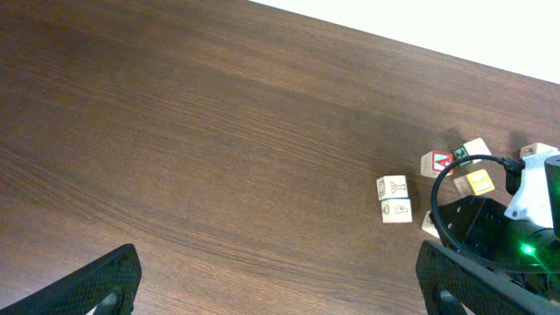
Judging by eye, the block seen at 391,187 is 0.38 m from the camera.
The breadth of the block seen at 391,187 is about 0.04 m.
